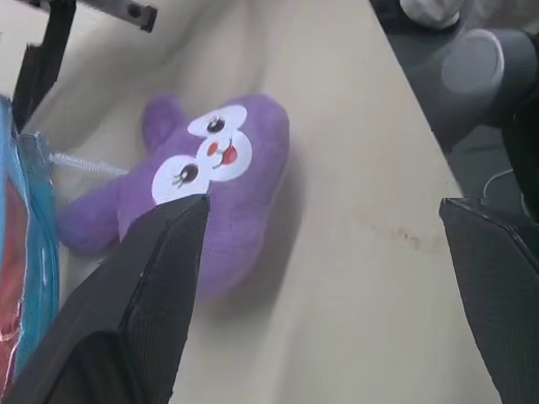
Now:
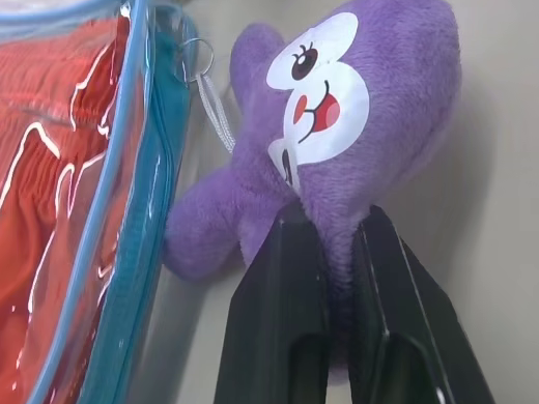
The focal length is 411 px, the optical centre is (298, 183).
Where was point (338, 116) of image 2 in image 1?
moved
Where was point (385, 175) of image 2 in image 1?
moved
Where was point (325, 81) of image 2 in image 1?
moved
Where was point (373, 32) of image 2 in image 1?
moved
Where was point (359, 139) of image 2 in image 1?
moved
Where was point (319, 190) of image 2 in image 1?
moved
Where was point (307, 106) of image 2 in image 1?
moved
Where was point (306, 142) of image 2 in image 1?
moved
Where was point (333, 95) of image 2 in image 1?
moved
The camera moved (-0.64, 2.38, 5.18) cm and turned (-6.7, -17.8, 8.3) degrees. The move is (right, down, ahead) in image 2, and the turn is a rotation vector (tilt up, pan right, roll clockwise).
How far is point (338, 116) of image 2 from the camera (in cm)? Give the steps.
Same point in image 1: it moved, so can't triangulate
Depth by eye ≈ 8.4 cm
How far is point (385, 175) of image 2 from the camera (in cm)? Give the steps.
Same point in image 1: it moved, so can't triangulate
Depth by eye ≈ 8.2 cm
